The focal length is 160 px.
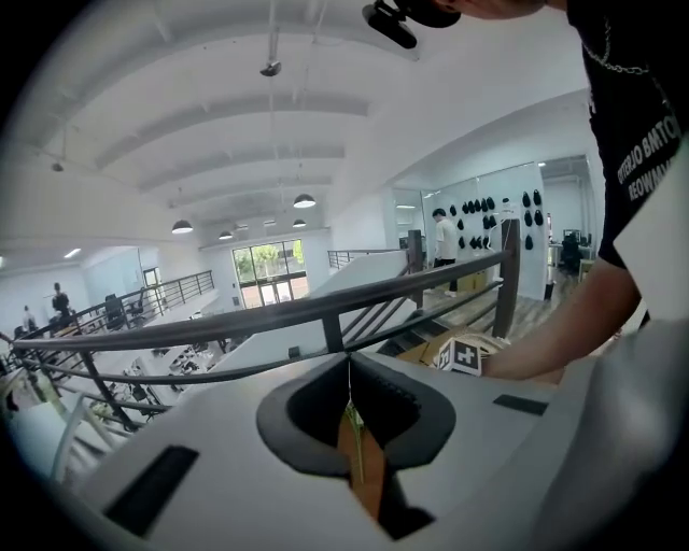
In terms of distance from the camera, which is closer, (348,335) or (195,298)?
(348,335)

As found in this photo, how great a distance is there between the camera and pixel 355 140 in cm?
313.8

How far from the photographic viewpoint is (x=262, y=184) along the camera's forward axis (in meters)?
4.396

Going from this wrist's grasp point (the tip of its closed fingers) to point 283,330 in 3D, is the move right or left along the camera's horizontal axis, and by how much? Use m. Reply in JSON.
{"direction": "left", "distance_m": 0.789}

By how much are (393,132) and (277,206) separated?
515.8 centimetres

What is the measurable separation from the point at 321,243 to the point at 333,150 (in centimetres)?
389.0

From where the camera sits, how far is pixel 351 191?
157.47 inches

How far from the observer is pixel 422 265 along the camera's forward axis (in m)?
2.428

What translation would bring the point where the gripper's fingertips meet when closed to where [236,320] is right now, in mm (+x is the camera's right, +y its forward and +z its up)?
(-369, 359, -99)

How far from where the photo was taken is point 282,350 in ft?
6.369

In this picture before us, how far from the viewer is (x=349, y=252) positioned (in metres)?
5.208

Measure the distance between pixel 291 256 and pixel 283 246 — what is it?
528 millimetres

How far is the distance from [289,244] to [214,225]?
10.579 feet

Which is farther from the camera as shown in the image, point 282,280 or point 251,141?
point 282,280

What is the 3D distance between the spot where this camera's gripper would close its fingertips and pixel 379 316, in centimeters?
215.3

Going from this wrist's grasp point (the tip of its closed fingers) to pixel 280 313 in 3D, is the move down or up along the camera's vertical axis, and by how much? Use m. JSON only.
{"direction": "down", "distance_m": 0.080}

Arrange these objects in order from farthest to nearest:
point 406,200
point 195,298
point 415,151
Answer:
point 195,298 > point 406,200 > point 415,151

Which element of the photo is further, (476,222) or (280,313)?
(476,222)

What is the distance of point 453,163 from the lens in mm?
2146

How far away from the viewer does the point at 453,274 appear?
743mm

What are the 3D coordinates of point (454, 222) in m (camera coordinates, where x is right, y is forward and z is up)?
(2.611, 3.361, 1.244)

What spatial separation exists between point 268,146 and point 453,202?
14.962 ft

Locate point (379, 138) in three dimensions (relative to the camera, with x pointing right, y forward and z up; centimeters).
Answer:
(61.2, 239.4, 245.6)

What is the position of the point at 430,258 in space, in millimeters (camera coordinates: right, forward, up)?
(2181, 3906, 397)

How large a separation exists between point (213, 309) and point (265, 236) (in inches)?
169.33

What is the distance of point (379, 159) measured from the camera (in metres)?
2.590

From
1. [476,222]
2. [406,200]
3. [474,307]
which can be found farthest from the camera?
[406,200]
